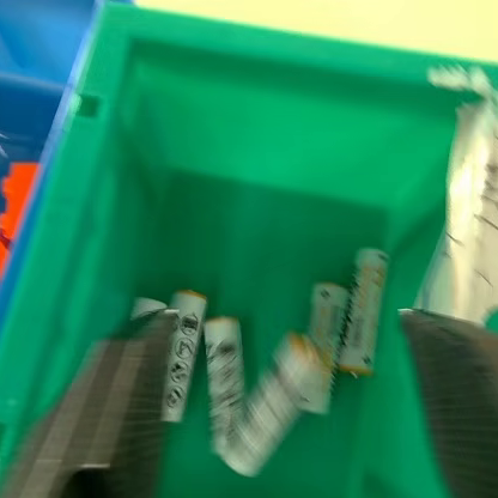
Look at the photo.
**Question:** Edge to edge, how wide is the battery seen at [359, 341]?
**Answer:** 1.3 cm.

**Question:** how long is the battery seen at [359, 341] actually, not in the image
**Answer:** 5.1 cm.

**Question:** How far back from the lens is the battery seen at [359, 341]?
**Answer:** 18.5 cm.

